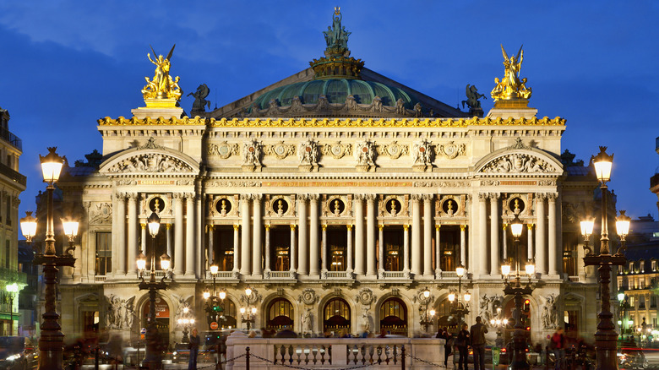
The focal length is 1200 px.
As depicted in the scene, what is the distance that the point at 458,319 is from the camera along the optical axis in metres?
76.0

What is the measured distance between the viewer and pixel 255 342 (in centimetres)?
4897

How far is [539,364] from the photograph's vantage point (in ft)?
213

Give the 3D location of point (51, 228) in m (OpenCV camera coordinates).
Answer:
(-9.77, 1.53, 42.22)

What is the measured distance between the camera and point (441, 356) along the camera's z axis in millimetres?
49969

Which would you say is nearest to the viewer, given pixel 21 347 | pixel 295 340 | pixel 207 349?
pixel 295 340

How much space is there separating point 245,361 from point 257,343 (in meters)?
0.87

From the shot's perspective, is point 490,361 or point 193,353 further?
point 490,361

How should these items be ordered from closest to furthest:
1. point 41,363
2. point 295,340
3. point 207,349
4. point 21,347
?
point 41,363 → point 295,340 → point 21,347 → point 207,349

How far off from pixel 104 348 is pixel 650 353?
32.1 meters

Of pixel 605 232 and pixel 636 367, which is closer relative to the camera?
pixel 605 232

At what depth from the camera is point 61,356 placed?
41.0 metres

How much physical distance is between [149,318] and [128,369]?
27.7 feet

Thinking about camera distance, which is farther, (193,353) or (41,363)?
(193,353)

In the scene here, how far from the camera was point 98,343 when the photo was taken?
231 feet

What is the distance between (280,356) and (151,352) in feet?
19.3

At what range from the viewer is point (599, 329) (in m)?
41.0

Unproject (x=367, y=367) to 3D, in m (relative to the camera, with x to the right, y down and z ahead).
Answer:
(1.57, 7.41, 48.84)

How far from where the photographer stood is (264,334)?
60188 millimetres

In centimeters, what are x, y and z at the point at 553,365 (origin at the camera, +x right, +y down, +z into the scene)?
(1097, 882, 5869)

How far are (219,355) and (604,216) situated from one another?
21919mm

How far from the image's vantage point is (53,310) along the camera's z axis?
40.7m

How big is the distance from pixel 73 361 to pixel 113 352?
1128cm
